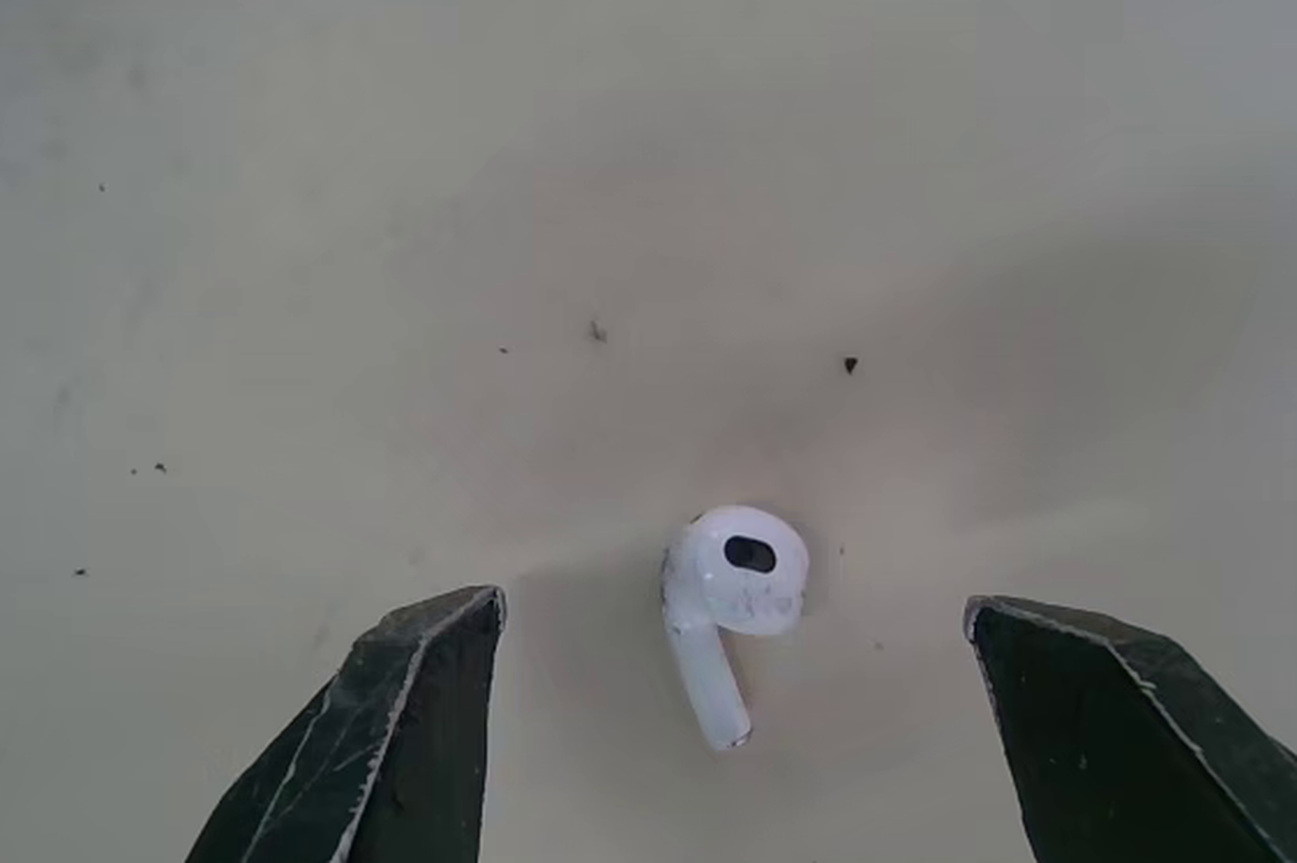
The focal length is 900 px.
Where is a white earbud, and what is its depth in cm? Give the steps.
Pixel: (735, 571)
Opposite edges: (688, 692), (762, 513)
Apparent size = sqrt((762 - 688)^2 + (692 - 513)^2) = 194 px
Physical size: about 2.5 cm
Depth = focal length * physical size / apparent size = 900 * 2.5 / 194 = 11.6 cm
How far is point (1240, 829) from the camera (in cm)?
6.2
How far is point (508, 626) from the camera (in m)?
0.12
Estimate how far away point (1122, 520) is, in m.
0.12
